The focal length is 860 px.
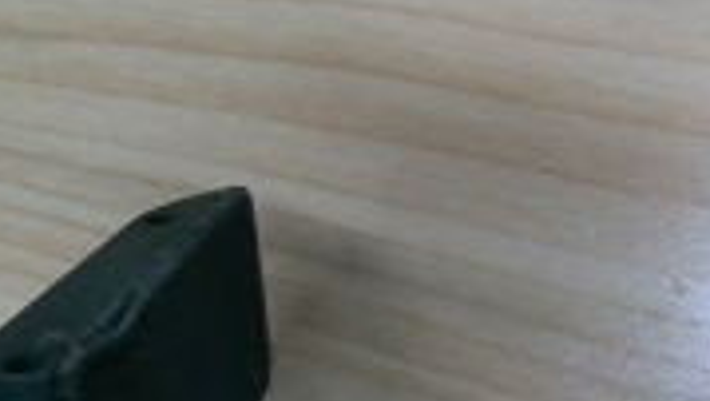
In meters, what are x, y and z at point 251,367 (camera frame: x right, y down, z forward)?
(-0.010, 0.018, 0.097)

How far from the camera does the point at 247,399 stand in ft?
0.323

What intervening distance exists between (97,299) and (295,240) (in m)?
0.041

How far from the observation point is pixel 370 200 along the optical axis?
0.370 ft

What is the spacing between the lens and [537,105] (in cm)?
11.5

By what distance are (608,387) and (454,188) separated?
0.032m

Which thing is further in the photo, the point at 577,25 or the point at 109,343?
the point at 577,25

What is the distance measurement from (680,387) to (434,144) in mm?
44

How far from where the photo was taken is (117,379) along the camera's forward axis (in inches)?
2.72

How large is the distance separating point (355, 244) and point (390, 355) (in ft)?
0.050

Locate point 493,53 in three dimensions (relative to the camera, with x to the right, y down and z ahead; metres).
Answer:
(0.020, -0.021, 0.120)

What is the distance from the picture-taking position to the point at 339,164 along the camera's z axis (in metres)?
0.116

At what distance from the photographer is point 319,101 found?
0.397ft

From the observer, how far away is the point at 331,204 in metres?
0.113

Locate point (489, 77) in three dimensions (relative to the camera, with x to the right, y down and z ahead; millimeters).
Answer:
(19, -17, 118)

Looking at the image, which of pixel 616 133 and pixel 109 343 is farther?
pixel 616 133

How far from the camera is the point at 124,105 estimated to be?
0.126 metres

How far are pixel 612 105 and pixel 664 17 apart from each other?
17 mm

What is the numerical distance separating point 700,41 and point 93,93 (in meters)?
0.084

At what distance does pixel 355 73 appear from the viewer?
12.2 cm

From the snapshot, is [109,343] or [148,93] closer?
[109,343]
